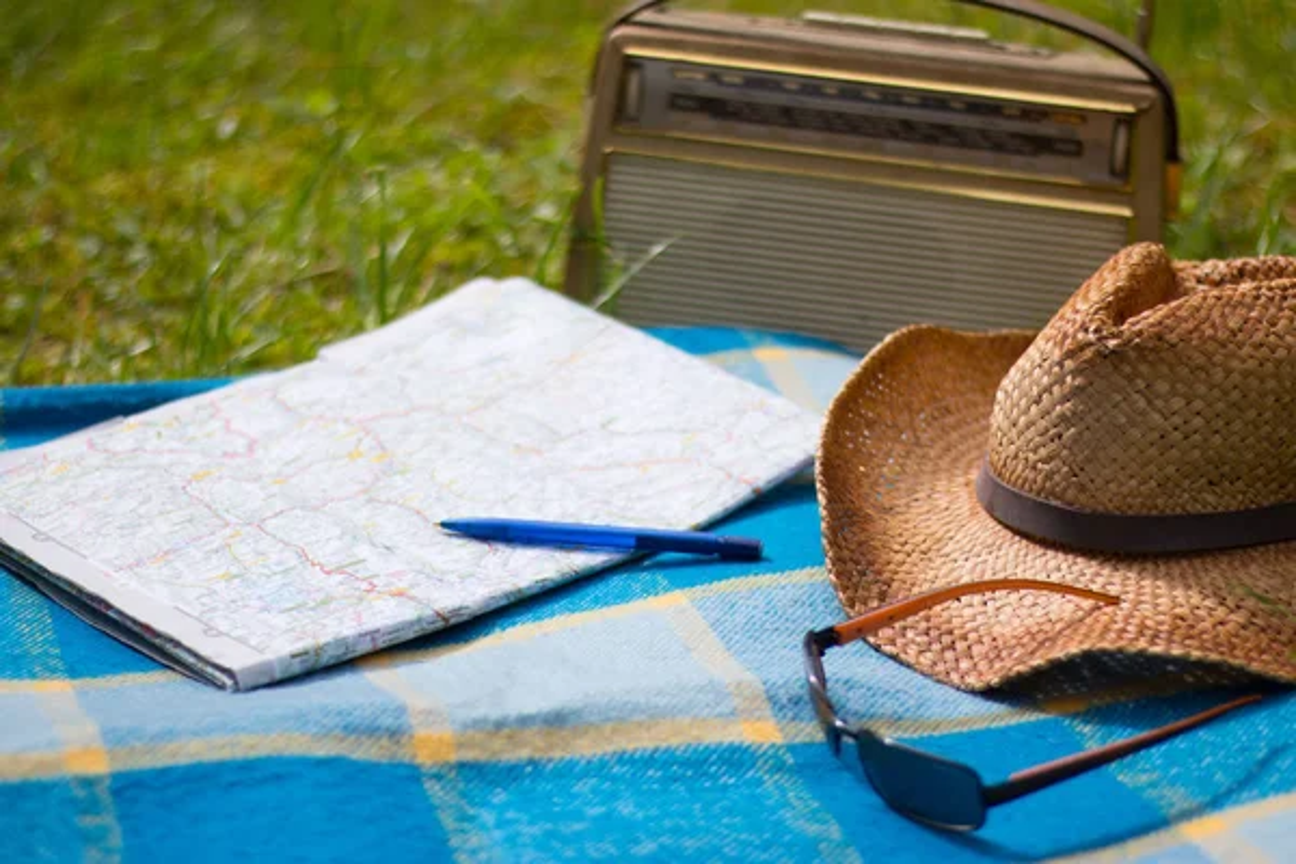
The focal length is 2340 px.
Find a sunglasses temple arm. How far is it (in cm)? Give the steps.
Position in the image: (1100, 757)
Opposite edges: (986, 798), (1258, 696)
Span in pixels = √((1258 - 986)² + (798 - 696)²) = 290 px
Real span ≈ 10.4 cm
Depth = focal length · real span / span in pixels = 2340 · 10.4 / 290 = 83.9 cm
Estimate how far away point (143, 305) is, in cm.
154.2
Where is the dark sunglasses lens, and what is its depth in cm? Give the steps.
Position in the image: (925, 785)
Opposite edges: (860, 752), (983, 815)
Span in pixels = √((983 - 860)² + (815 - 752)²) = 138 px
Real span ≈ 4.9 cm
Depth = focal length · real span / span in pixels = 2340 · 4.9 / 138 = 83.1 cm
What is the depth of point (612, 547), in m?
1.021
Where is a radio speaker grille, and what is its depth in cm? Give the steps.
Position in the image: (837, 253)
Opposite edges: (608, 236), (1122, 245)
Span in pixels = √((1122 - 608)² + (245 - 236)²) = 514 px
Real span ≈ 29.6 cm
Depth = focal length · real span / span in pixels = 2340 · 29.6 / 514 = 134.8 cm
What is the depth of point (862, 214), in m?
1.337
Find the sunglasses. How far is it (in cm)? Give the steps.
Position in the image: (938, 774)
Opposite edges: (817, 713), (1258, 700)
Span in pixels = √((1258 - 817)² + (713 - 700)²) = 441 px
Real span ≈ 15.8 cm
Depth = focal length · real span / span in pixels = 2340 · 15.8 / 441 = 83.8 cm
